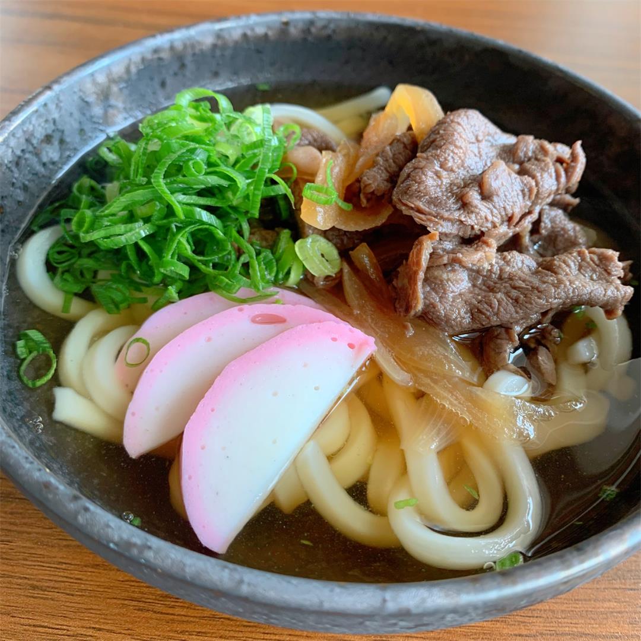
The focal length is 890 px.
The range from the camera to the green onion garnish seen at (176, 209) is 21.4 cm.
The longest measurement of the green onion garnish seen at (176, 209) is around 7.2 cm.
